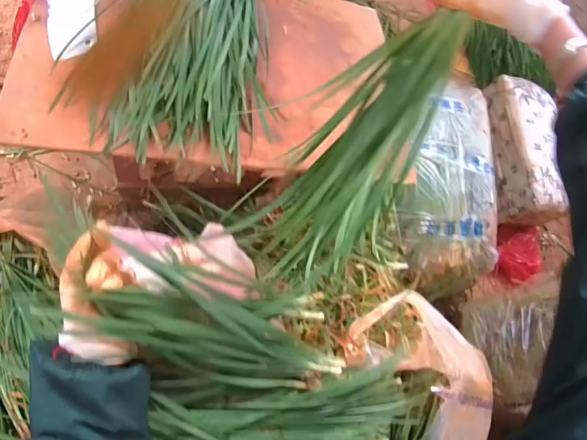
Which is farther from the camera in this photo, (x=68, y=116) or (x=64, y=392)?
(x=68, y=116)

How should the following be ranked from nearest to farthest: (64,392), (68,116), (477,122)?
(64,392)
(68,116)
(477,122)

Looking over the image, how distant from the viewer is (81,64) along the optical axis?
19.46 inches

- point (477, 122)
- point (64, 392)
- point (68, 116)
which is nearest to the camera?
point (64, 392)

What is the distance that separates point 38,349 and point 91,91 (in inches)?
14.49

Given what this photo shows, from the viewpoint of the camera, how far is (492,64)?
1420 millimetres

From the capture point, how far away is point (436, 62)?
36.9cm

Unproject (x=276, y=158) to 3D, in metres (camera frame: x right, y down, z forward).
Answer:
(-0.024, -0.090, 0.579)

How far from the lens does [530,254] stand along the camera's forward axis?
4.132ft

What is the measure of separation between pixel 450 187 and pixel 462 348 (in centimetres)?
42.7

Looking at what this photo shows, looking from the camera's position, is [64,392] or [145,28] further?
[145,28]

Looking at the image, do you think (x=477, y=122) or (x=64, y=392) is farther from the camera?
(x=477, y=122)

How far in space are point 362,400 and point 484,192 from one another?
741mm

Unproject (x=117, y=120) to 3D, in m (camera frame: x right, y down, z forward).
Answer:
(-0.240, -0.134, 0.496)

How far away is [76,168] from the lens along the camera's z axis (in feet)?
2.765

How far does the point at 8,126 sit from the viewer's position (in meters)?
0.440

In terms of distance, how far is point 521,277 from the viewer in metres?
1.242

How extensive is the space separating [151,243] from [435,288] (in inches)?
29.44

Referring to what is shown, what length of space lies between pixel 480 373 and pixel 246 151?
0.609m

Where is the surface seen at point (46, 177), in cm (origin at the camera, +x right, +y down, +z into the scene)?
(-56.4, -8.6, 78.9)

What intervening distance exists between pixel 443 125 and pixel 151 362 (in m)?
0.907

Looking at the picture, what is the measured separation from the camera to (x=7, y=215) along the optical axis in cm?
63.8

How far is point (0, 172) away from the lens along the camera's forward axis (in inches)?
29.55
